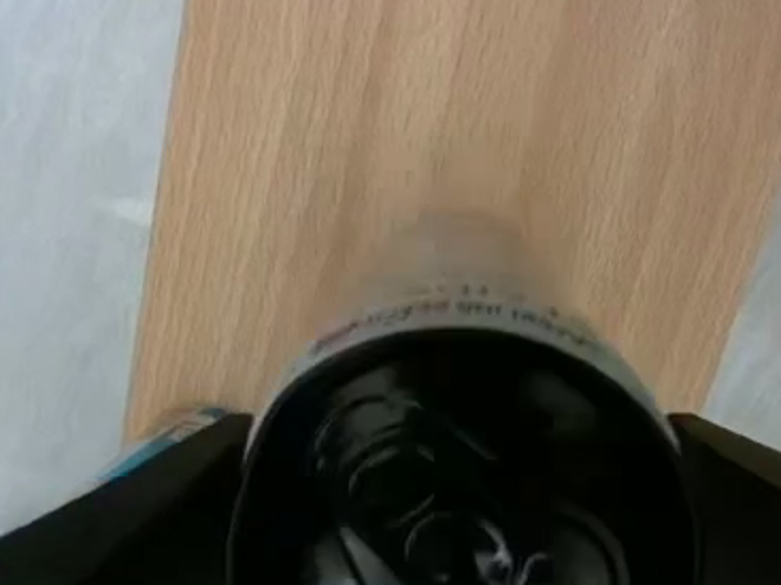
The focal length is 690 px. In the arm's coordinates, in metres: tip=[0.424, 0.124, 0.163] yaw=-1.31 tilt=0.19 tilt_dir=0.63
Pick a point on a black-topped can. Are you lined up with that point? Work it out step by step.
Black-topped can: pixel (460, 517)
Where the gripper would land: (453, 441)
Gap right in the picture ~ 0.001 m
Gap up in the picture ~ 0.002 m
Picture right, in the arm's axes = (cos(yaw), sin(yaw)) = (cos(-1.31), sin(-1.31)) = (0.258, -0.966)
Picture up, in the arm's axes = (-sin(yaw), cos(yaw)) = (0.966, 0.258)
Move = gap right * picture right + gap up * picture up = 0.001 * (0.258, -0.966) + 0.002 * (0.966, 0.258) = (0.002, 0.000) m
Goal = tip + move = (0.424, 0.124) + (0.002, 0.000) = (0.426, 0.124) m
Length of the move = sqrt(0.002**2 + 0.000**2) = 0.002 m
Lined up (within 0.02 m)? 0.002 < 0.02, so yes
